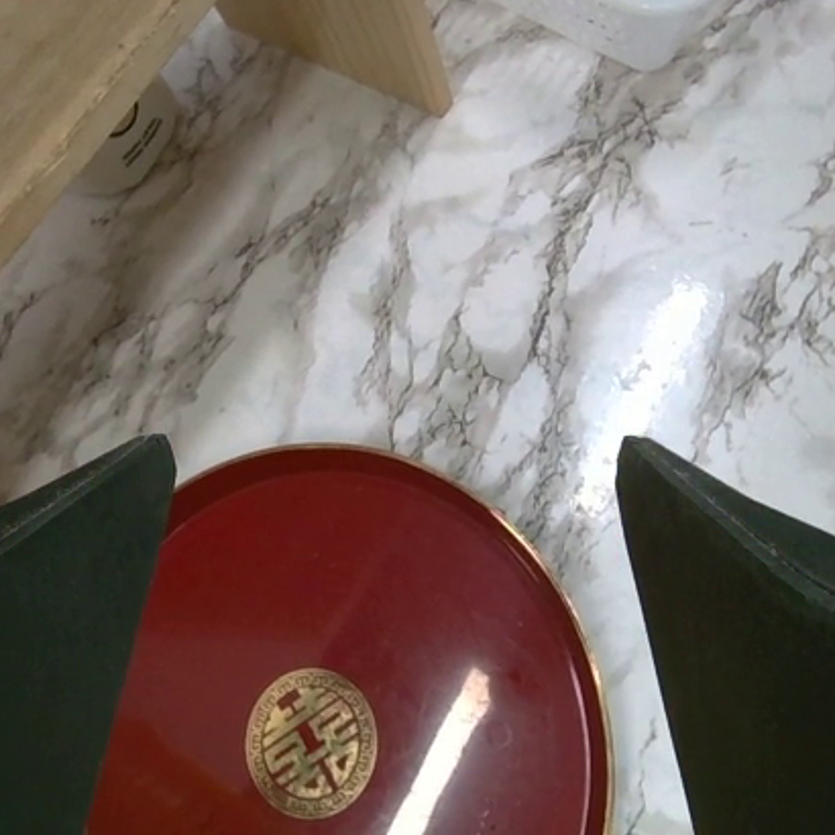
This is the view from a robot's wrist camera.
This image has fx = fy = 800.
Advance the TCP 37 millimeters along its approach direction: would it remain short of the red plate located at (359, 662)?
yep

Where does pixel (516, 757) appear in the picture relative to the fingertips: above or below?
below

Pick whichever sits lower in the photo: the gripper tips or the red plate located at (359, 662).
the red plate located at (359, 662)

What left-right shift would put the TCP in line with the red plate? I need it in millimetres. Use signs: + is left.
+28

